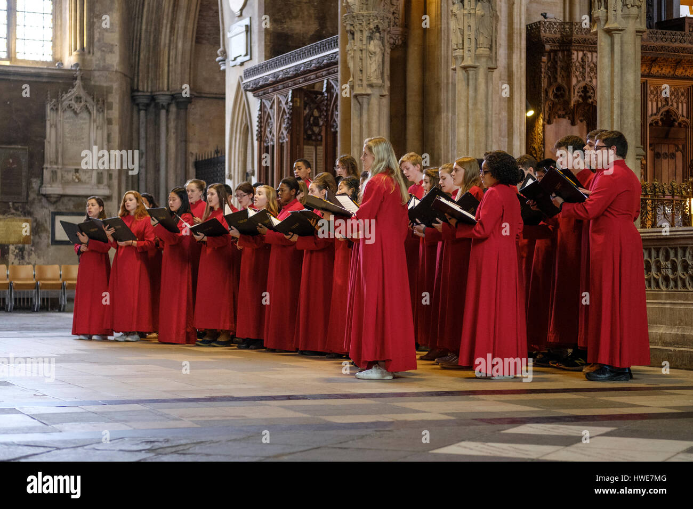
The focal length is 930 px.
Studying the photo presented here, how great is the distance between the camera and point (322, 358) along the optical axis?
926 cm

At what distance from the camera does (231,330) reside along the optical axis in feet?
35.2

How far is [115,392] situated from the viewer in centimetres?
638

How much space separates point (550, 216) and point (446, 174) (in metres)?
1.00

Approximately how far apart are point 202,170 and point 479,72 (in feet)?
52.3

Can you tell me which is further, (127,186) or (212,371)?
(127,186)

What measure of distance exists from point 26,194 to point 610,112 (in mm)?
18187

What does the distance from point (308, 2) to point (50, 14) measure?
9.63 metres

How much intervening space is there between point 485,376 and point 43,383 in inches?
133

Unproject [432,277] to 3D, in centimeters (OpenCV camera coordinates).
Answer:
(83, 22, 903)

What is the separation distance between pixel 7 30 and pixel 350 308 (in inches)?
811

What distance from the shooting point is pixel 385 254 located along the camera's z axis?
7.30 metres

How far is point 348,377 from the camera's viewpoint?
7.46 m

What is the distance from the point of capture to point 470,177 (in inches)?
315

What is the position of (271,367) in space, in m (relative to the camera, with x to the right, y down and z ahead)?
(-0.67, 1.00, 8.25)

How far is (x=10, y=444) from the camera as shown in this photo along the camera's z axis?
440 cm

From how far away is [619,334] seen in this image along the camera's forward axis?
7184 millimetres

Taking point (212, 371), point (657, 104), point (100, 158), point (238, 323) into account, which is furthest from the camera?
point (100, 158)

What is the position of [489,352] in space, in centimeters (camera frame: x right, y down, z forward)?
(112, 77, 732)

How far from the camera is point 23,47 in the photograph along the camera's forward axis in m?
25.0
